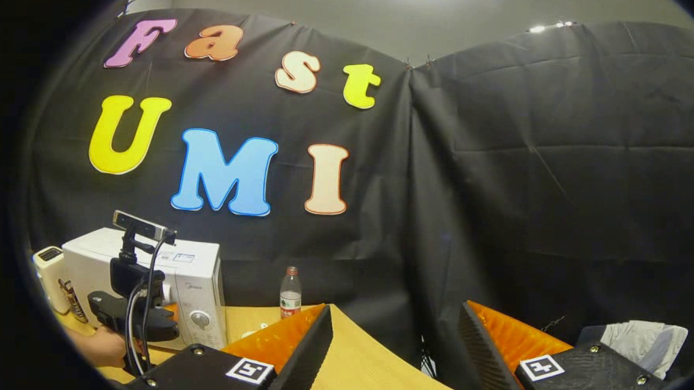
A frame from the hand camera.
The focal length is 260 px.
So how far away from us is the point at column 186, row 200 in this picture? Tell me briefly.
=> 27.5 inches from the camera.
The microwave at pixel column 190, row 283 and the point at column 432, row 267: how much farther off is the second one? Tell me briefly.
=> Close to 18.0 inches.
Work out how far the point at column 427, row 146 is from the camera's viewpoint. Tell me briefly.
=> 39.2 inches or so.
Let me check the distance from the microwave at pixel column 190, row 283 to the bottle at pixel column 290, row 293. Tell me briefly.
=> approx 12.1 inches
